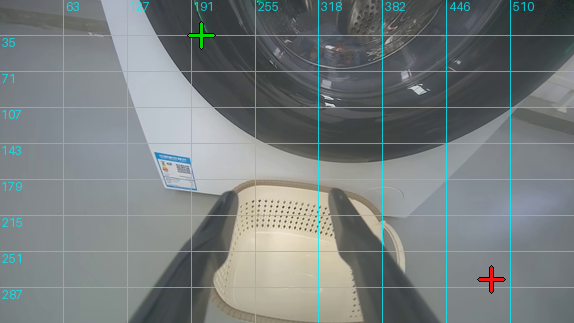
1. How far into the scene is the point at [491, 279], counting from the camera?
0.478 metres
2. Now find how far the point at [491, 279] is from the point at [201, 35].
0.710 metres
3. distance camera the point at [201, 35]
0.239 metres
